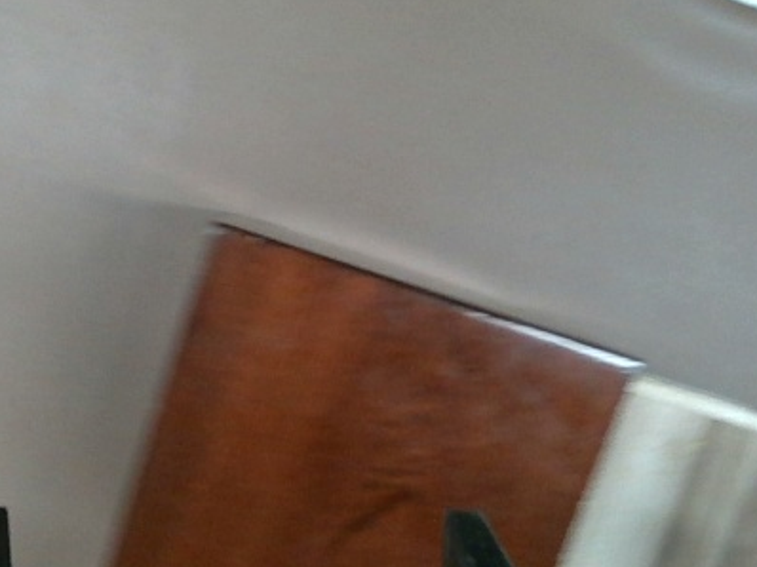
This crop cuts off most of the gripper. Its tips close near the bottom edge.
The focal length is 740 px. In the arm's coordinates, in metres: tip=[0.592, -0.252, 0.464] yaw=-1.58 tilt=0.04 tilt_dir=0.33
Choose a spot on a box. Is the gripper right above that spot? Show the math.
Box: at (362, 491)
Going straight down, the gripper lands at: (261, 357)
Offset right in the picture ≈ 0.056 m
Offset up in the picture ≈ -0.080 m
Picture right, in the arm's axes = (cos(yaw), sin(yaw)) = (cos(-1.58), sin(-1.58)) = (-0.009, -1.000)
Picture up, in the arm's axes = (-sin(yaw), cos(yaw)) = (1.000, -0.009)
Move = offset right · picture right + offset up · picture up = 0.056 · (-0.009, -1.000) + (-0.080) · (1.000, -0.009) = (-0.081, -0.055) m
Goal = tip + move = (0.592, -0.252) + (-0.081, -0.055) = (0.511, -0.307) m
Distance to move = √((-0.081)² + (-0.055)²) = 0.098 m
Lined up (within 0.02 m)? 0.098 ≥ 0.02, so no
